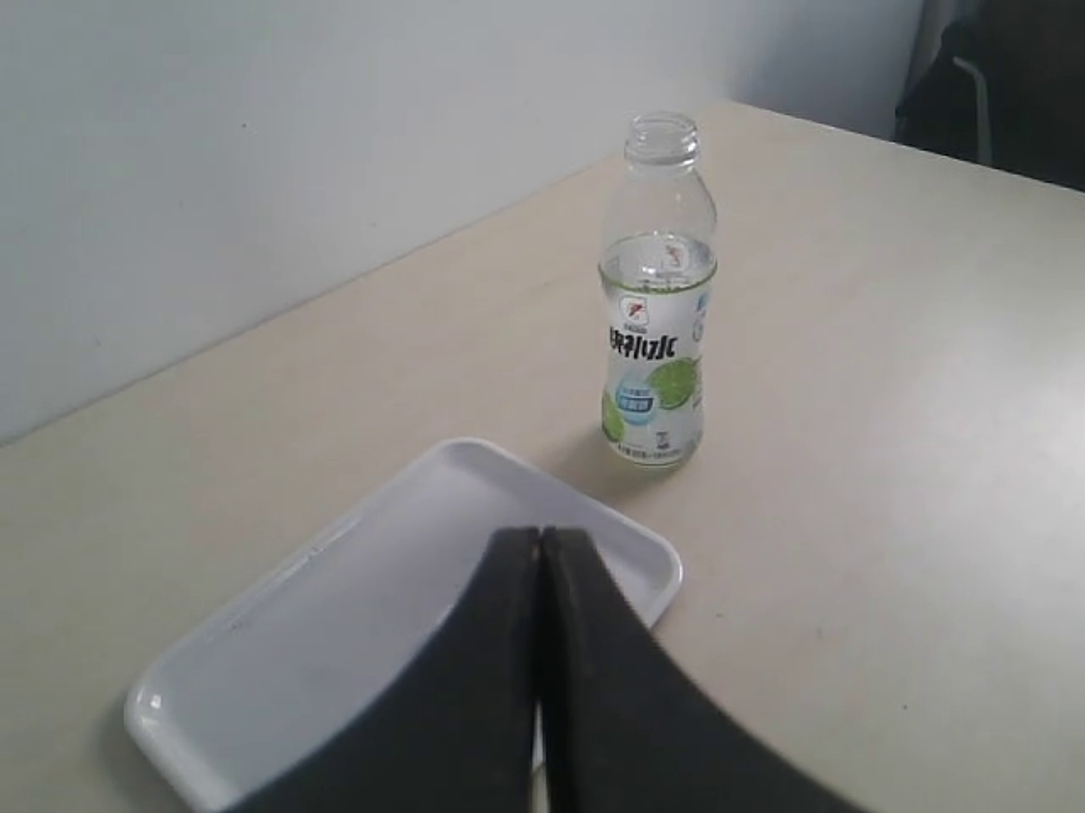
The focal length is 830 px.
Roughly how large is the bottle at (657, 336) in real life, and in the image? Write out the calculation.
Real span ≈ 22.0 cm
Endpoints: (657, 112), (657, 464)
Span in the image = 464 − 112 = 352 px
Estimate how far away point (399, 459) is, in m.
0.567
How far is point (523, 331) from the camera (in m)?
0.681
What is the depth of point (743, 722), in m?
0.409
